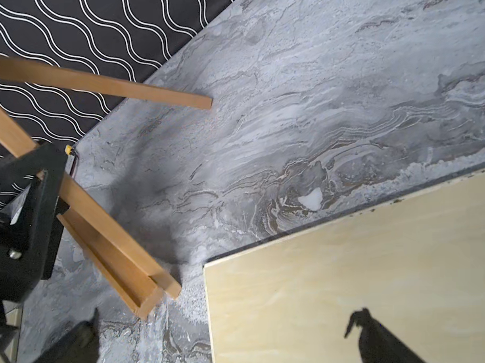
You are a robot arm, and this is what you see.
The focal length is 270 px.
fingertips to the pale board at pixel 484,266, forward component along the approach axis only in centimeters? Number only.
6.6
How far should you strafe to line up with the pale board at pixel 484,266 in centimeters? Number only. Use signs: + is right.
15.7
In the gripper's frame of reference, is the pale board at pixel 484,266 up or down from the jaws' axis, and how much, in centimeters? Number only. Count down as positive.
2.8
